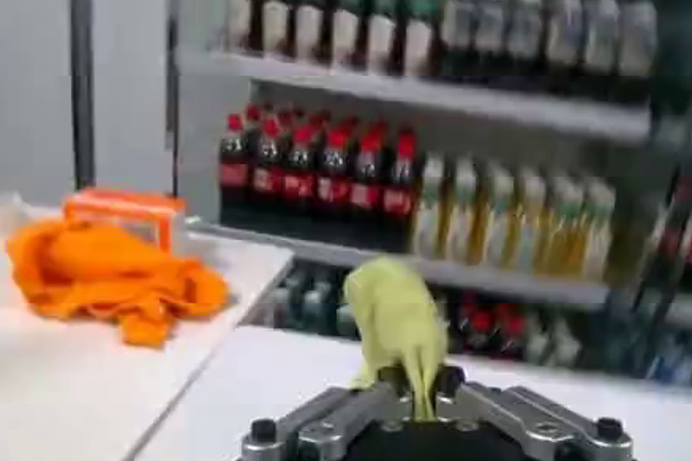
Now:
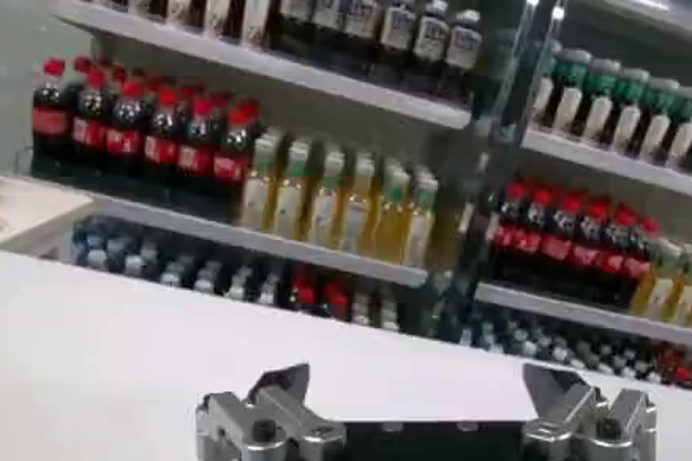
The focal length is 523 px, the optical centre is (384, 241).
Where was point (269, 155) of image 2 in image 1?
[436, 184]
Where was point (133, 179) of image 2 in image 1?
[310, 220]
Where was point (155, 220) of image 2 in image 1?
[331, 257]
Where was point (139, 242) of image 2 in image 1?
[311, 275]
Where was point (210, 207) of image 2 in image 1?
[383, 241]
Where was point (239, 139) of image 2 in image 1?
[407, 171]
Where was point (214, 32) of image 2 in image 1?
[377, 69]
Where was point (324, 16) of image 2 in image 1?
[488, 39]
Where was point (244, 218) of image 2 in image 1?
[416, 249]
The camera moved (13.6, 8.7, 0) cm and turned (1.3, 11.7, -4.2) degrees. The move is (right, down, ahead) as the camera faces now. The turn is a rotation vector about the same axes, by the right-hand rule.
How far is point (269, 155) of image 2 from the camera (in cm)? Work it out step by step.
Same point in image 1: (436, 184)
Lens distortion: small
Corrected for the turn = (436, 184) rotated by (-1.3, -11.7, 4.2) degrees = (333, 196)
Disparity in x = 333 − 269 = 64 px
Pixels from centre = 333 − 384 = -51 px
Depth = (focal length × move right − pixels from centre × move ahead) / disparity = (523 × 13.6 − (-51) × 0) / 64 = (7112.8 − 0) / 64 = 7112.8 / 64 = 111.1 cm
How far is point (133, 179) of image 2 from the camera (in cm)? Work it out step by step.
Same point in image 1: (310, 220)
Lens distortion: small
Corrected for the turn = (310, 220) rotated by (-1.3, -11.7, 4.2) degrees = (198, 221)
Disparity in x = 198 − 133 = 65 px
Pixels from centre = 198 − 384 = -186 px
Depth = (focal length × move right − pixels from centre × move ahead) / disparity = (523 × 13.6 − (-186) × 0) / 65 = (7112.8 − 0) / 65 = 7112.8 / 65 = 109.4 cm
